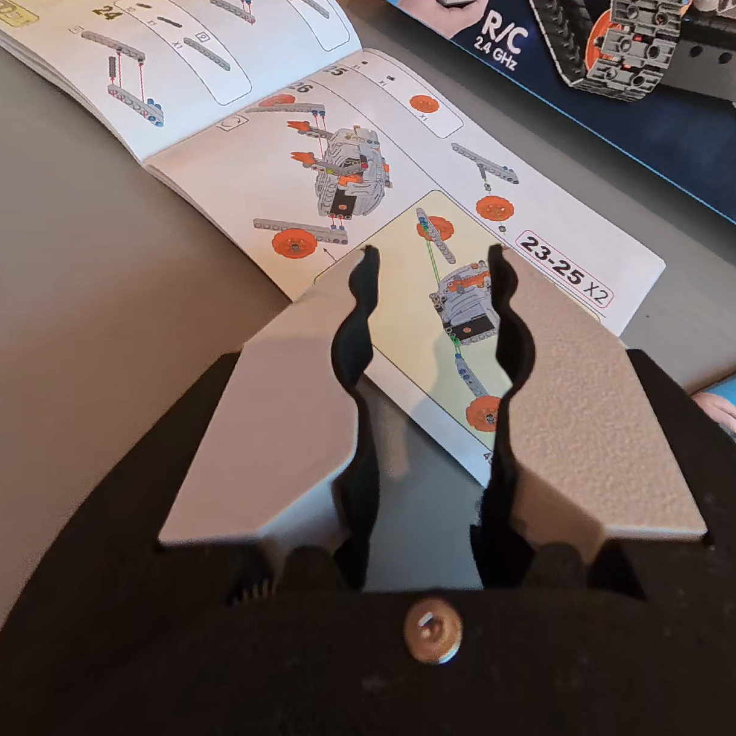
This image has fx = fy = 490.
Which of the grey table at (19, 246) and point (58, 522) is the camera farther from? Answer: the grey table at (19, 246)
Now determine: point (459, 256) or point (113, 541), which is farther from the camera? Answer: point (459, 256)
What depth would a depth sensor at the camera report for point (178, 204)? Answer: 19.4 centimeters
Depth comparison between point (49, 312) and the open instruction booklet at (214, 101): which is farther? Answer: the open instruction booklet at (214, 101)
